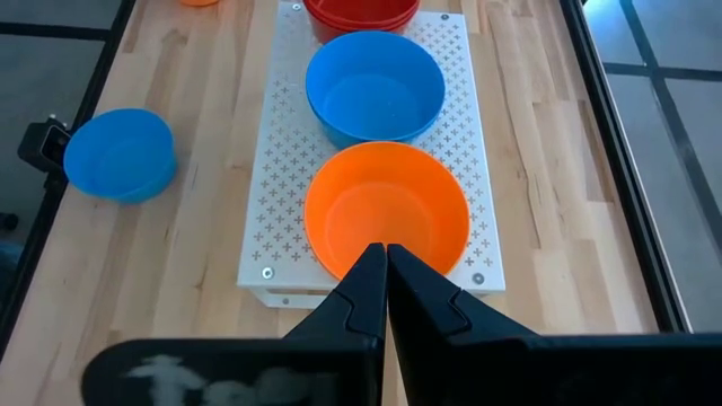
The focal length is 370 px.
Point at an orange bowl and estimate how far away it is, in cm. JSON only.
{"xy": [385, 197], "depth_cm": 29.5}
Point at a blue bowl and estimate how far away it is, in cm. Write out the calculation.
Pixel: (119, 151)
Opposite edges: (111, 197), (133, 109)
Apparent size = sqrt((133 - 111)^2 + (197 - 109)^2) = 91 px
True size ≈ 11.1 cm
Depth = focal length * true size / apparent size = 370 * 11.1 / 91 = 45.1 cm
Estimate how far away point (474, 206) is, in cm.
32.8
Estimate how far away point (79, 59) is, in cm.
156.6
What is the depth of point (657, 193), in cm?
150.1
